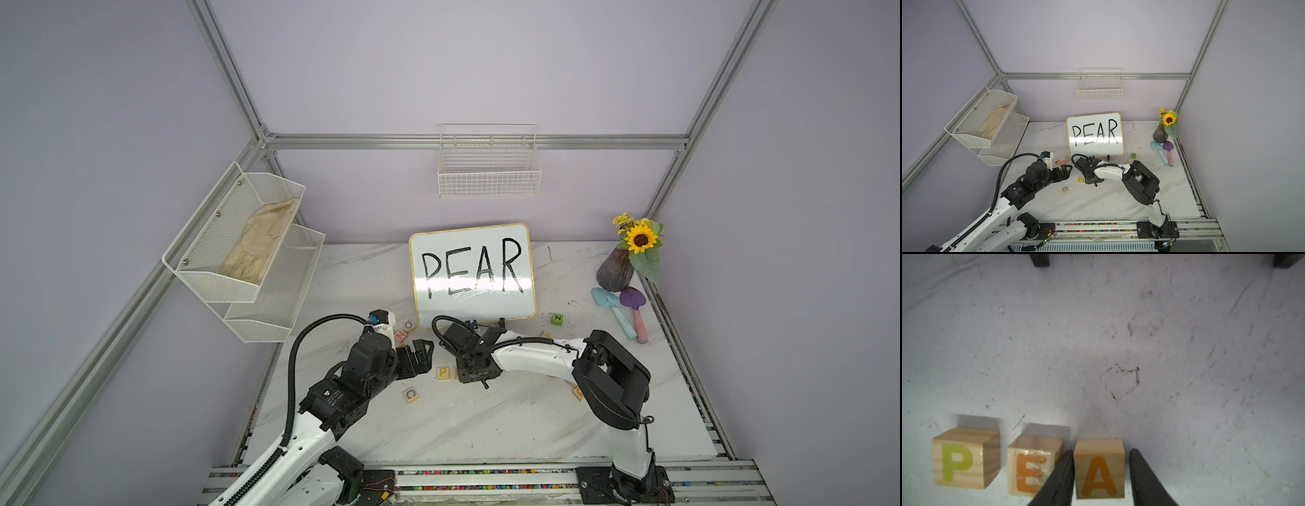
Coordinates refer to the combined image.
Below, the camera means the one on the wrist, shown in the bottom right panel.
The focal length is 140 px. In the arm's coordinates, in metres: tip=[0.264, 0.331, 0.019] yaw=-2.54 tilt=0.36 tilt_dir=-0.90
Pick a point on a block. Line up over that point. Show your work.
Block: pixel (1099, 470)
Spot straight below the gripper: (1101, 457)
Offset right in the picture ≈ -0.001 m
Offset up in the picture ≈ 0.000 m
Picture right, in the arm's axes = (cos(yaw), sin(yaw)) = (cos(-2.54), sin(-2.54)) = (-0.824, -0.566)
Picture up, in the arm's axes = (-sin(yaw), cos(yaw)) = (0.566, -0.824)
Move = offset right * picture right + offset up * picture up = -0.001 * (-0.824, -0.566) + 0.000 * (0.566, -0.824) = (0.001, 0.001) m
Target = tip + move = (0.264, 0.331) + (0.001, 0.001) = (0.265, 0.332) m
Distance to move = sqrt(0.001^2 + 0.001^2) = 0.001 m
Lined up to begin with (within 0.02 m)? 0.001 < 0.02, so yes
